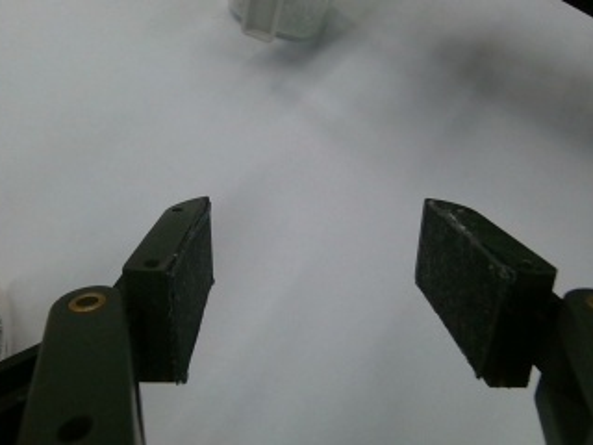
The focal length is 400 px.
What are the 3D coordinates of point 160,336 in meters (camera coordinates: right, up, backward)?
(-0.025, -0.021, -0.072)

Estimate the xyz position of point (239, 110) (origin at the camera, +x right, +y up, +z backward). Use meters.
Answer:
(-0.036, 0.070, -0.251)

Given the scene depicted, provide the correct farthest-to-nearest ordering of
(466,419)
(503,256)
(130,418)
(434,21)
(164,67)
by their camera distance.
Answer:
(434,21) → (164,67) → (466,419) → (503,256) → (130,418)

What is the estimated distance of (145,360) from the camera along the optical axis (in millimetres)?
74

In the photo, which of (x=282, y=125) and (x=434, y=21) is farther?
(x=434, y=21)

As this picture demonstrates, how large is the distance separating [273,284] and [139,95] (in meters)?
0.141

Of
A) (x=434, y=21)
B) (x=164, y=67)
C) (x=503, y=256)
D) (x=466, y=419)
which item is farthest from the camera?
(x=434, y=21)

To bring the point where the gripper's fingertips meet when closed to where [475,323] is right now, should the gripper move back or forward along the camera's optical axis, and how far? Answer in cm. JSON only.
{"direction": "back", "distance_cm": 3.0}

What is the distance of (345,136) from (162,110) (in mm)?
115

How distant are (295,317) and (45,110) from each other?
18.0cm

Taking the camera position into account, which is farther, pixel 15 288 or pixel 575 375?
pixel 15 288

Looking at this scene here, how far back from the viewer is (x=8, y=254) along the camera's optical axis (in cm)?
17.8

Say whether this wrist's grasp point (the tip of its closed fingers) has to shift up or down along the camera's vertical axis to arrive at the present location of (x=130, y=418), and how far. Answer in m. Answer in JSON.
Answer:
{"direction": "down", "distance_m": 0.021}

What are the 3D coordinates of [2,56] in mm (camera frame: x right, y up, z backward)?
(-174, 98, -228)

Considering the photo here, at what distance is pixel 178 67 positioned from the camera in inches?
10.08

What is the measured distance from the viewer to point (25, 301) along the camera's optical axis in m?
0.171

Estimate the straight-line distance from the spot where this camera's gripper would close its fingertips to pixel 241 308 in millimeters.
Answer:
95

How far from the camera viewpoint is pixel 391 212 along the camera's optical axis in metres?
0.242

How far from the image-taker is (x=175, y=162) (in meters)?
0.222

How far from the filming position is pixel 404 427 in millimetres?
186

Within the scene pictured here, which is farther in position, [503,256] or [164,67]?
[164,67]

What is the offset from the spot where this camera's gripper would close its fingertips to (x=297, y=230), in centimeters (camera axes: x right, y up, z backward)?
(-0.4, -0.3, -10.9)

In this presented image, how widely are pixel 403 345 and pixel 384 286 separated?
31 millimetres

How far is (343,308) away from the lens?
206 millimetres

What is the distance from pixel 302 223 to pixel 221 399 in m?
0.099

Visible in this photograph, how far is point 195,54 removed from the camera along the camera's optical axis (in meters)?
0.265

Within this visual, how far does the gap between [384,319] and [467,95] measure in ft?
0.643
